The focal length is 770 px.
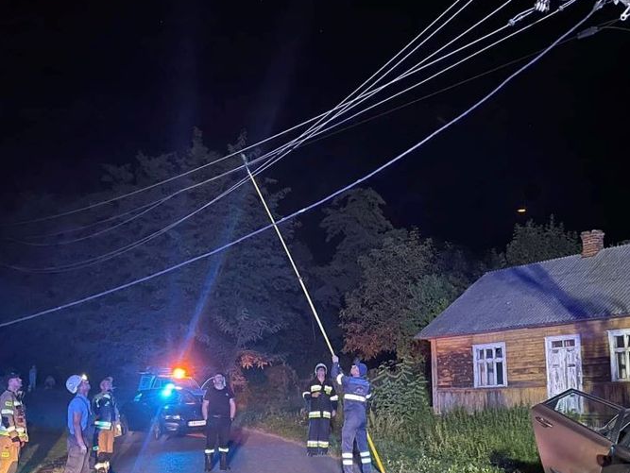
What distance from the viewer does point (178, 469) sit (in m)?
13.3

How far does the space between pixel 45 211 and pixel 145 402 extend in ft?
67.5

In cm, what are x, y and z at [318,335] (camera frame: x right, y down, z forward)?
(19, 483, 3695)

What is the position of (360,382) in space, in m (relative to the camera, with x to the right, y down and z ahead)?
(0.68, 2.21, 11.41)

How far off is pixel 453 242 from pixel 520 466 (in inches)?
1330

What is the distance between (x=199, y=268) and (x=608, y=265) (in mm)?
14854

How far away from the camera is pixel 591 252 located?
81.0 ft

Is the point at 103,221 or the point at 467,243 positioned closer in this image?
the point at 103,221

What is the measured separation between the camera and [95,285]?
3157cm

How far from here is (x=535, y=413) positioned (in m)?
8.77

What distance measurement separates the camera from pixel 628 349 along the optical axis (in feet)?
64.6

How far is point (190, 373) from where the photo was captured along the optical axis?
21109 mm

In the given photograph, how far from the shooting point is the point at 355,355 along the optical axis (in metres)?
35.5

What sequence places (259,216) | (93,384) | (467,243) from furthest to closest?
(467,243), (93,384), (259,216)

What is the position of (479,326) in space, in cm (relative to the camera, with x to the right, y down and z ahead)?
(513, 280, 2356)

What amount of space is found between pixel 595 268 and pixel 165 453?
14.4 metres

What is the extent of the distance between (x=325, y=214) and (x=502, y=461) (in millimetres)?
29581

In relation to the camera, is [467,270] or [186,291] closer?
[186,291]

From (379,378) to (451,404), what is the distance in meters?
4.55

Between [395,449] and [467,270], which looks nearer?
[395,449]

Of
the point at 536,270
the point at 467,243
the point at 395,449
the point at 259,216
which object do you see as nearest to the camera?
the point at 395,449

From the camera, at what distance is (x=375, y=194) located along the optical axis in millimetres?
39970

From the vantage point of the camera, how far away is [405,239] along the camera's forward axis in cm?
3447
